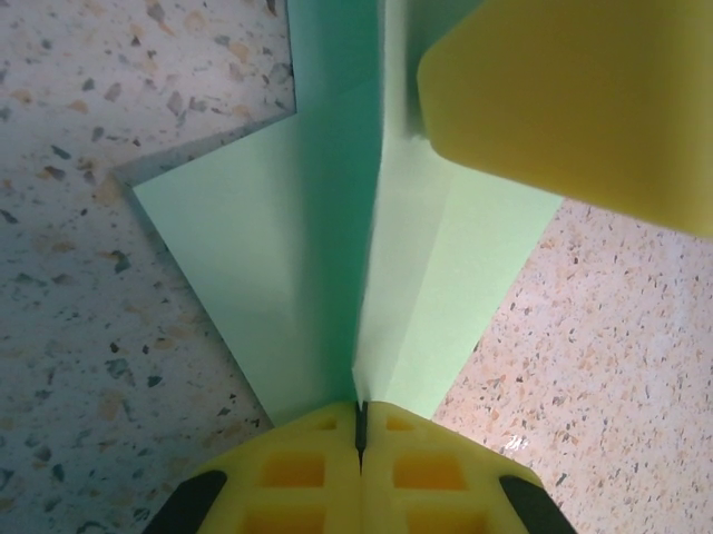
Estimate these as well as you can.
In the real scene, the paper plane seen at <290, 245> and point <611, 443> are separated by 5.7 inches, point to point.
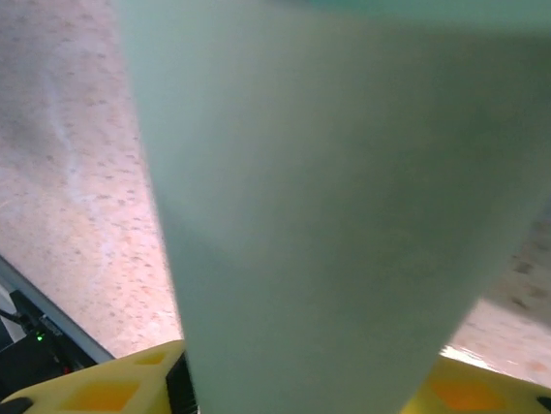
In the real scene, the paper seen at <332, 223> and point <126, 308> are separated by 9.8 inches, point to point.
